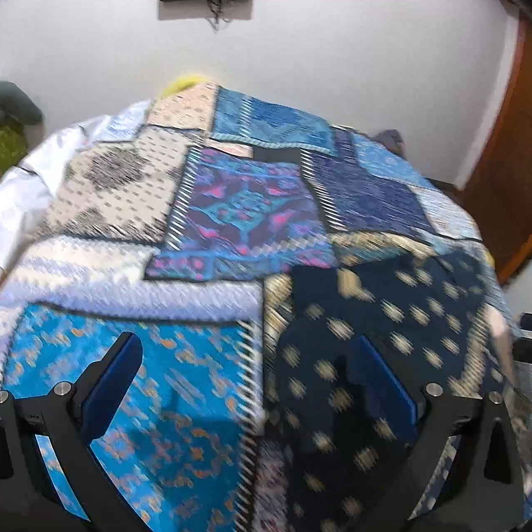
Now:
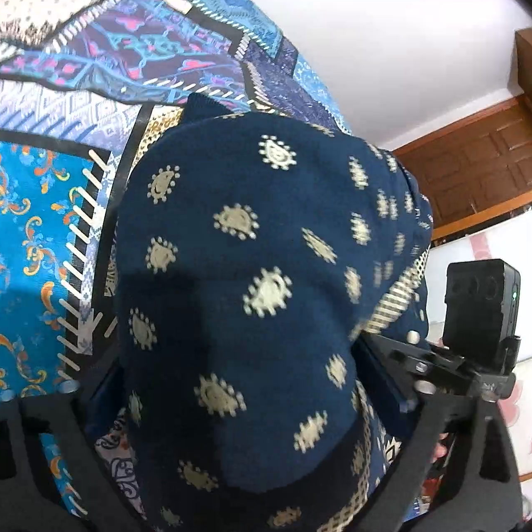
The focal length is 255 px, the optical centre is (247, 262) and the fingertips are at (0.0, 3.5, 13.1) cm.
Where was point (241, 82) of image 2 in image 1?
[318, 220]
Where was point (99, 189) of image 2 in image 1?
[252, 341]
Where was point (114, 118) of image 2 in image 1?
[247, 299]
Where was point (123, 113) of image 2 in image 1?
[251, 294]
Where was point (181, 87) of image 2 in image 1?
[280, 251]
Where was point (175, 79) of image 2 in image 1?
[273, 243]
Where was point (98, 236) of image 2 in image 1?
[260, 369]
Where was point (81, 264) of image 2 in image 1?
[251, 385]
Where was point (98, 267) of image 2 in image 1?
[262, 384]
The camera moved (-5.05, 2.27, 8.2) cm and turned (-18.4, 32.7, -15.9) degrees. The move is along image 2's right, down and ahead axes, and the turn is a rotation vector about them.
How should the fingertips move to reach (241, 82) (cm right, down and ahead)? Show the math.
Match in image 1: (318, 220)
Lens distortion: too large to triangulate
Depth ≈ 19.2 cm
Right of the camera ≈ -0.6 cm
Down from the camera ≈ -16.5 cm
Offset = (right, down, depth) - fingertips = (-0.6, -16.5, 19.2) - (0.0, 3.5, 13.1) = (-0.6, -20.0, 6.1) cm
If I closed now, would that point be between the fingertips? no
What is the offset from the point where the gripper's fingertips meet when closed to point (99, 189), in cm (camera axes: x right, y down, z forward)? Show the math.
Match in image 1: (252, 341)
Lens distortion: too large to triangulate
Depth ≈ 11.3 cm
Right of the camera ≈ -7.7 cm
Down from the camera ≈ -3.8 cm
Offset = (right, down, depth) - fingertips = (-7.7, -3.8, 11.3) - (0.0, 3.5, 13.1) = (-7.7, -7.3, -1.8) cm
If I closed now, would that point be between the fingertips? no
